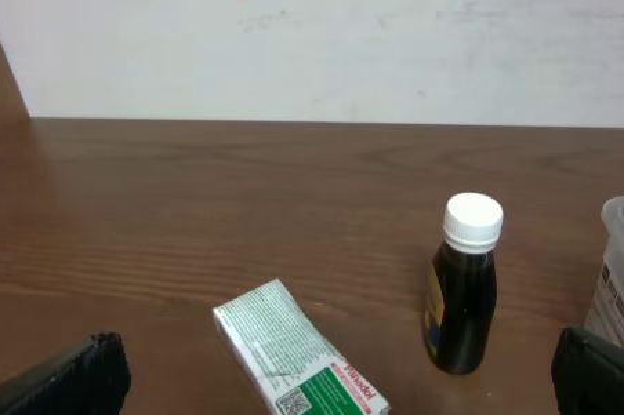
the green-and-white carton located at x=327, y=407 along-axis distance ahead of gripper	8.6 cm.
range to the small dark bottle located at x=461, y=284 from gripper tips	16.5 cm.
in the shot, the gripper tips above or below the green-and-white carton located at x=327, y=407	Above.
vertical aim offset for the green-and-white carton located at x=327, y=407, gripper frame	12.6 cm down.
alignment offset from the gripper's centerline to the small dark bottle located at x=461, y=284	7.2 cm right, 7.9 cm down.
